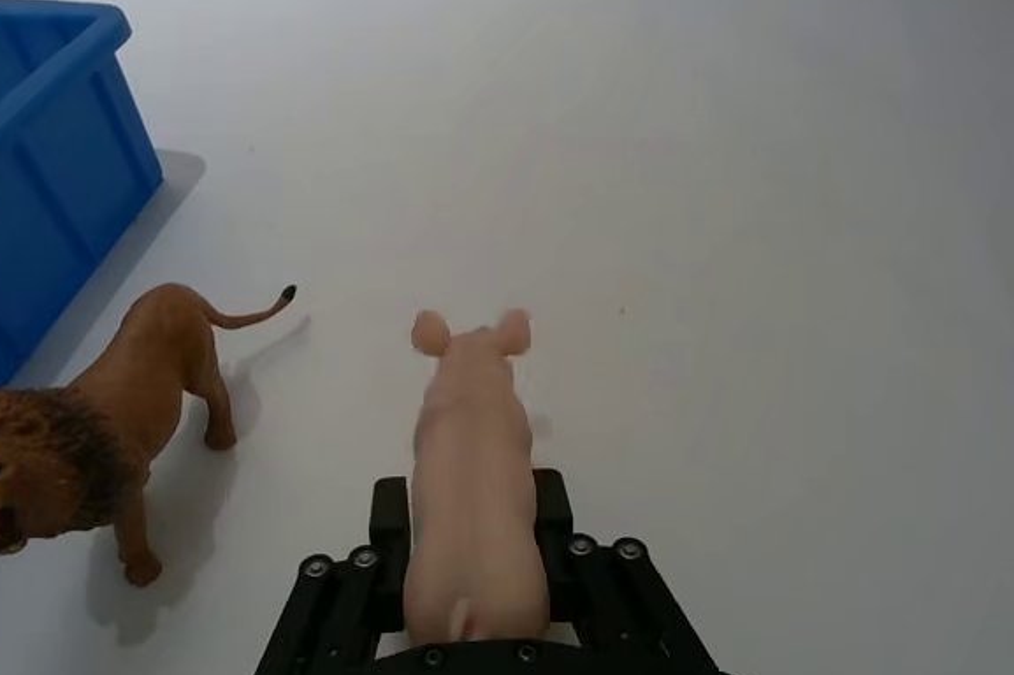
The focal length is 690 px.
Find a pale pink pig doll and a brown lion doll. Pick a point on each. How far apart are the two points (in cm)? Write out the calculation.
Pale pink pig doll: pixel (468, 461), depth ~ 16.0 cm
Brown lion doll: pixel (88, 422), depth ~ 15.1 cm
Gap in the image plane ~ 8.4 cm
Depth gap = 16.0 - 15.1 = 0.9 cm
Distance = sqrt(gap in the image plane**2 + depth gap**2) = sqrt(8.4**2 + 0.9**2) = 8.4 cm
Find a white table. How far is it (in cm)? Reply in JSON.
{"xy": [768, 215], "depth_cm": 27.4}
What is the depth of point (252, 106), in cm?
34.8
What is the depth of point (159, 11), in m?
0.426
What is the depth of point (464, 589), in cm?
14.3
